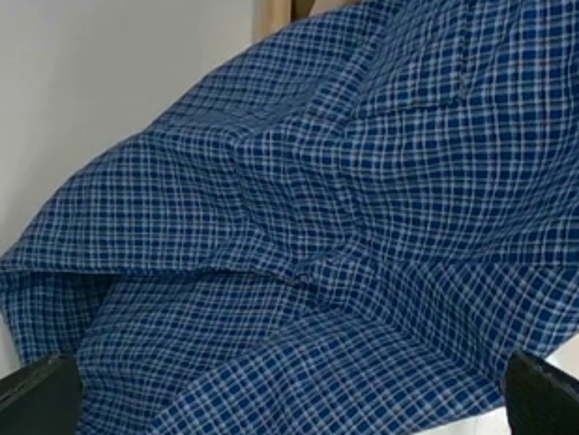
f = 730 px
more distant of the spot at (x=463, y=214) / the spot at (x=542, y=426): The spot at (x=463, y=214).
more distant of the spot at (x=89, y=257) / the spot at (x=171, y=413): The spot at (x=89, y=257).
the spot at (x=478, y=139) z distance from camera: 27.1 centimetres.
camera depth of the spot at (x=385, y=345): 29.8 centimetres.
the spot at (x=300, y=426) depth estimate: 29.3 centimetres.
